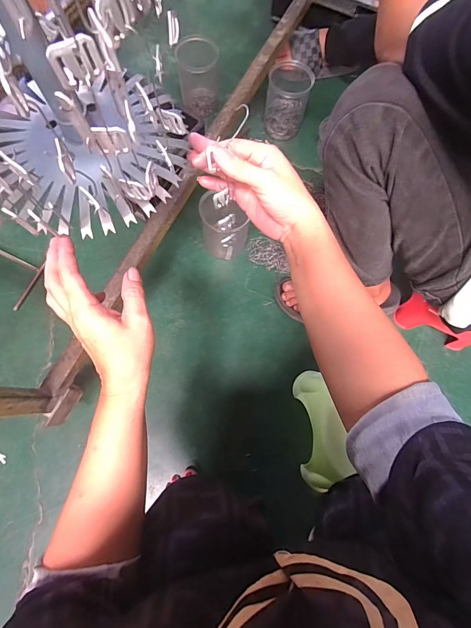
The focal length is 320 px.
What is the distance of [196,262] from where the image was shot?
77.6cm

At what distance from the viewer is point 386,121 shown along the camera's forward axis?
0.352 m

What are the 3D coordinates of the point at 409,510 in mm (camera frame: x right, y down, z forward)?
(121, 137, 225)

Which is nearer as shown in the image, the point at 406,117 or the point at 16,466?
the point at 406,117

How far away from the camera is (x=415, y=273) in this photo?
54.4 centimetres

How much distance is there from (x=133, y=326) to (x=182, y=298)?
462 millimetres

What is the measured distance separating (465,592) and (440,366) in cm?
64.7

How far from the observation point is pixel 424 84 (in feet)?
1.083

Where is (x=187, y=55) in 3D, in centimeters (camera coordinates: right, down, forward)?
(-11.4, -61.7, 77.0)

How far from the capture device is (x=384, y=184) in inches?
15.76

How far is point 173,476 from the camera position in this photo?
0.644m

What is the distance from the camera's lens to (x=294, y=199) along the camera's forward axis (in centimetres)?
30.6

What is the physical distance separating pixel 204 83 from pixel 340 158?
670mm

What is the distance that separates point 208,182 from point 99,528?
0.355m

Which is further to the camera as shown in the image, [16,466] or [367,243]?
[16,466]

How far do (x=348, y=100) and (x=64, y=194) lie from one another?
1.077 ft

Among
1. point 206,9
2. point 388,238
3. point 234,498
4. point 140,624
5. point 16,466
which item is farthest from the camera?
point 206,9

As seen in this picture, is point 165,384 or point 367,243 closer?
point 367,243

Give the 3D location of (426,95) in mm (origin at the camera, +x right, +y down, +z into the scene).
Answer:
(198, -227, 335)

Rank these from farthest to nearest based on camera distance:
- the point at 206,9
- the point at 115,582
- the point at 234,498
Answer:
the point at 206,9 > the point at 234,498 > the point at 115,582

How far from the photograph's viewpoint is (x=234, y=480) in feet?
2.127

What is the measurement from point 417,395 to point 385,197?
266 millimetres

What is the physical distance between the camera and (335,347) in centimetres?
30.4
